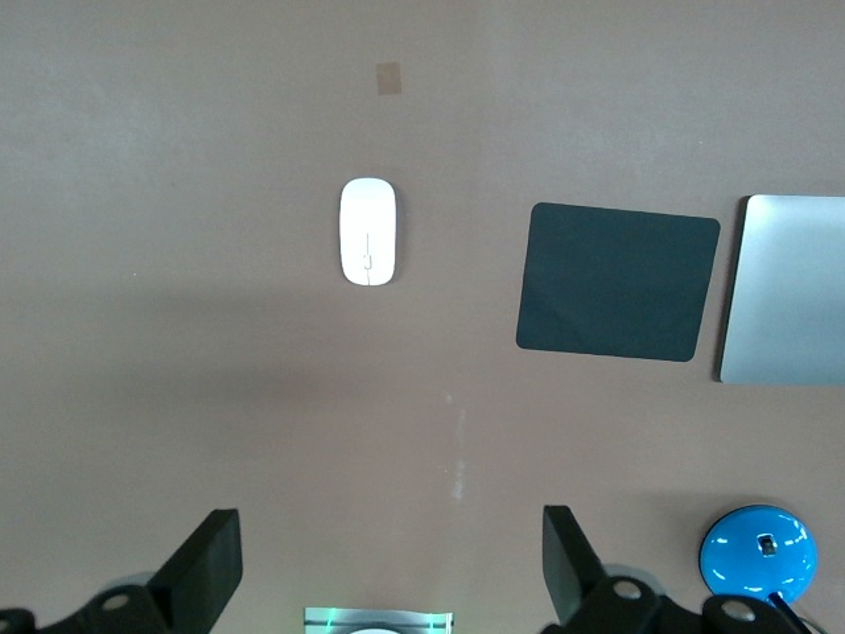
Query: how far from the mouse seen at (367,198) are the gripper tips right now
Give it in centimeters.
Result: 42 centimeters
